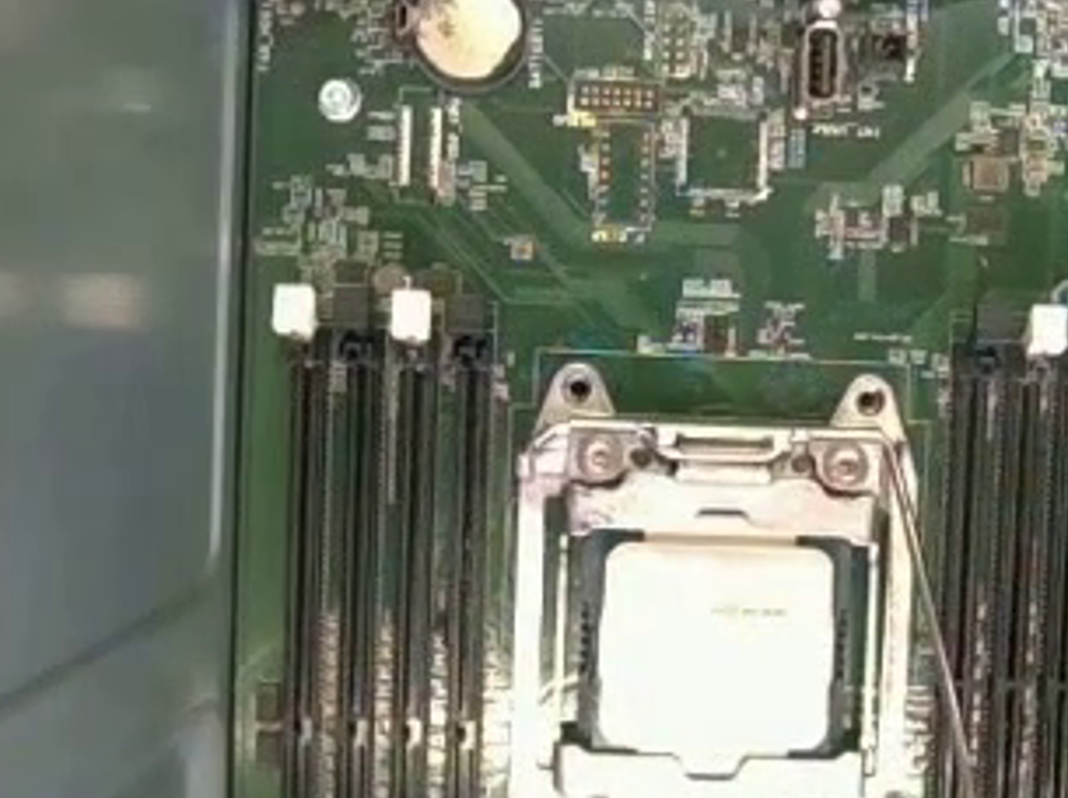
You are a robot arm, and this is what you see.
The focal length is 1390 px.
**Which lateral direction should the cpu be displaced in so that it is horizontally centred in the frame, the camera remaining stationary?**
left

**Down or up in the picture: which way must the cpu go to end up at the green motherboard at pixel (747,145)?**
up

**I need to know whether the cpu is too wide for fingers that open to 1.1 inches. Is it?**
yes

